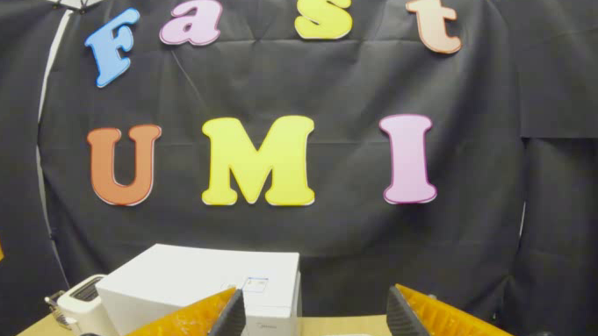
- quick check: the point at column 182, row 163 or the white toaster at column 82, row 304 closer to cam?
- The white toaster at column 82, row 304.
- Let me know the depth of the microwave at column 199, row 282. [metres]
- 0.528 metres.
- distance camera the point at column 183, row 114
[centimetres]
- 86.4 centimetres.
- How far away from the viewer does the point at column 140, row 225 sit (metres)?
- 0.833 metres.
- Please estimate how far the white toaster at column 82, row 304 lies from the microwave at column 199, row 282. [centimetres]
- 28.6 centimetres.
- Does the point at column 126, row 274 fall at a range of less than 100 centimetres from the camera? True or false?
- True.
